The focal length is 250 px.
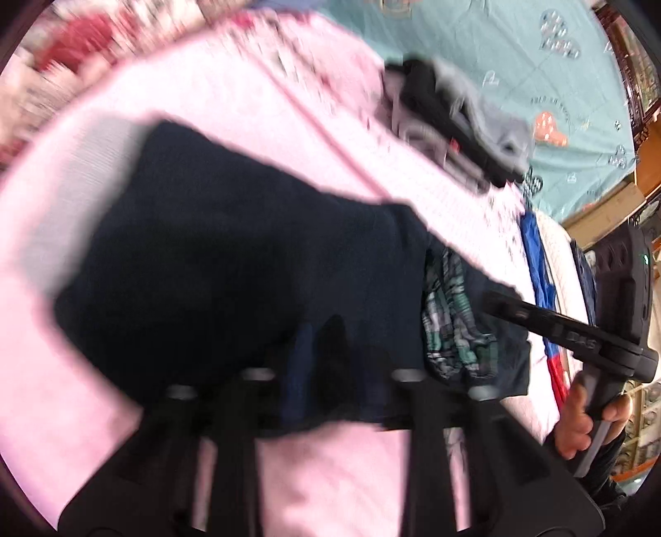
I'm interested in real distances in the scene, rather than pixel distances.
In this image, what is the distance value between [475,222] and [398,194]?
199 mm

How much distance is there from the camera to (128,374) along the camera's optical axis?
0.073 m

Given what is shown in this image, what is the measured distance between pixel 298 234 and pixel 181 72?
0.230m

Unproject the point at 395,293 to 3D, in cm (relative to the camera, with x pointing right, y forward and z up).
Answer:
(4.9, 18.6, -2.3)

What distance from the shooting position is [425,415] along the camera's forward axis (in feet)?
0.203

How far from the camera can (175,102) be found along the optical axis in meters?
0.161

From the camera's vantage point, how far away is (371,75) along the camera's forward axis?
0.359 m

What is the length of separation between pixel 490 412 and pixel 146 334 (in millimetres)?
128

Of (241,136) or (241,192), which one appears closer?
(241,192)

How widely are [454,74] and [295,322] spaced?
1.461 feet

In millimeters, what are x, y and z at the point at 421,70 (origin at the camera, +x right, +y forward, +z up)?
(125, 258, 263)

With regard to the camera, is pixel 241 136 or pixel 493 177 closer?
pixel 241 136

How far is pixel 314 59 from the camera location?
0.301 meters

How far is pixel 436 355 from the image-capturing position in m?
0.175

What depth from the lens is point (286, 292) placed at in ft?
0.436

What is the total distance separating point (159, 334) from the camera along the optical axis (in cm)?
8.4

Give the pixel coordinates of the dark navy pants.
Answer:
(231, 264)

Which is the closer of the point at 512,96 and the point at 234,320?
the point at 234,320
